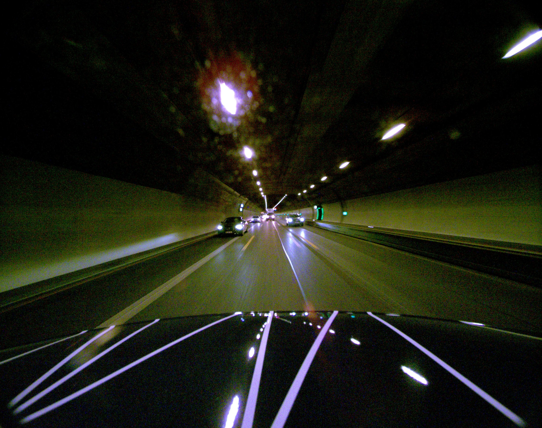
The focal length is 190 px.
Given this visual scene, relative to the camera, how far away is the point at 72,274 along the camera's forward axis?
538 cm

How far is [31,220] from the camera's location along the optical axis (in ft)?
15.6

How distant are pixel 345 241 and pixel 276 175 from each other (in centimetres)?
928

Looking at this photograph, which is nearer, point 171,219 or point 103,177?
point 103,177

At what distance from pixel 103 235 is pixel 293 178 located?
51.4 feet

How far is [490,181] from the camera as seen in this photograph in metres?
8.31

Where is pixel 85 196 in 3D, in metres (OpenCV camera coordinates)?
(-5.98, -0.64, 6.09)

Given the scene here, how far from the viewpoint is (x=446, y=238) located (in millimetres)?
10305

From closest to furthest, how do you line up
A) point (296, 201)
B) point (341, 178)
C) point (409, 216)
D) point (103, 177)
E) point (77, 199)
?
1. point (77, 199)
2. point (103, 177)
3. point (409, 216)
4. point (341, 178)
5. point (296, 201)

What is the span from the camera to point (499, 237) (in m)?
8.05

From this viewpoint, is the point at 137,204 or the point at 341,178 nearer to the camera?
the point at 137,204

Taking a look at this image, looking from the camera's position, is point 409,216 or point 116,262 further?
point 409,216

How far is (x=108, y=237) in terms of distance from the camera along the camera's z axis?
6.90 metres

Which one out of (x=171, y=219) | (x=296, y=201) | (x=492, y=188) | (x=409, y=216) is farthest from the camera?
(x=296, y=201)

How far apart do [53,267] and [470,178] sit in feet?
52.6

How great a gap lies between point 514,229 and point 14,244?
629 inches

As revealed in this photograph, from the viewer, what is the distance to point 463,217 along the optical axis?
381 inches

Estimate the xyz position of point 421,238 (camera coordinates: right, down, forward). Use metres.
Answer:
(8.62, 1.32, 11.01)

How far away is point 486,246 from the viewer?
8.12 meters

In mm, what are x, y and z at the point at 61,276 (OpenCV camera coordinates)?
(-5653, 1620, 5114)

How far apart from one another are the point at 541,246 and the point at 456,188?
157 inches

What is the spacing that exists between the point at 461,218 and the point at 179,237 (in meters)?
15.7

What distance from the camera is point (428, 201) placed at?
11.8 m
